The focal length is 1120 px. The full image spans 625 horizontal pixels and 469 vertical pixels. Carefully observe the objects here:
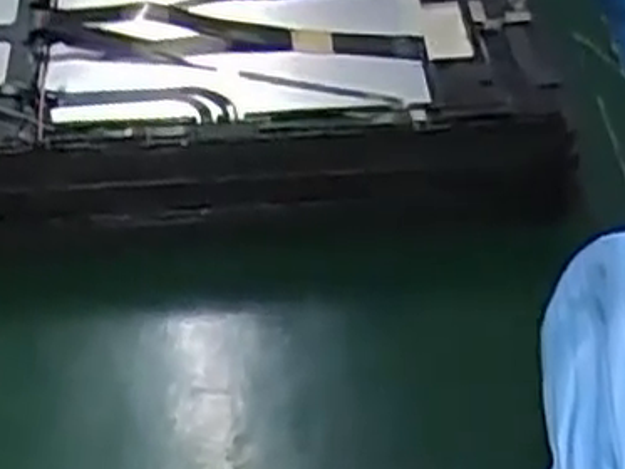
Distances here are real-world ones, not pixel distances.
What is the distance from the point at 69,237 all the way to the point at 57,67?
7.0 centimetres

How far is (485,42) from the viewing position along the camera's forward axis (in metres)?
0.408

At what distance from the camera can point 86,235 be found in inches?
15.37

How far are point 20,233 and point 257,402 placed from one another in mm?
106

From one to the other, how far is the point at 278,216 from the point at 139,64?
77mm

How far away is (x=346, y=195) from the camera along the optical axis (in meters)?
0.391

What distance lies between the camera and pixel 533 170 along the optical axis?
0.392 metres

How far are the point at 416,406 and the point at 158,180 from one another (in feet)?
0.375

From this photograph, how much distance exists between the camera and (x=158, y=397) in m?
0.361

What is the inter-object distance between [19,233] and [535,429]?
185 millimetres

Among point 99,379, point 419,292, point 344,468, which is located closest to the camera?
point 344,468

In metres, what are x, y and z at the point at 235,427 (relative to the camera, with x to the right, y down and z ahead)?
(-0.024, 0.060, 0.347)

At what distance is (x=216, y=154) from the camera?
1.231ft

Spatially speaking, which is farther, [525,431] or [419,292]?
[419,292]

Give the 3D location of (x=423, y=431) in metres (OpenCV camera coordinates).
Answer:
(0.034, 0.061, 0.347)

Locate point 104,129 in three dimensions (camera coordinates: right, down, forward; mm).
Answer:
(-71, -36, 377)

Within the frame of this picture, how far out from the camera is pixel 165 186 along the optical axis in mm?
381

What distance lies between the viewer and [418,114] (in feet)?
1.247

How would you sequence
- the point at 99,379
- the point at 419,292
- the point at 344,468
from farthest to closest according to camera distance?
the point at 419,292
the point at 99,379
the point at 344,468

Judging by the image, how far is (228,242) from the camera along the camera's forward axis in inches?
15.64

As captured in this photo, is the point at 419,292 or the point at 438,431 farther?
the point at 419,292

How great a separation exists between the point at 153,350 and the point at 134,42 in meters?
0.121
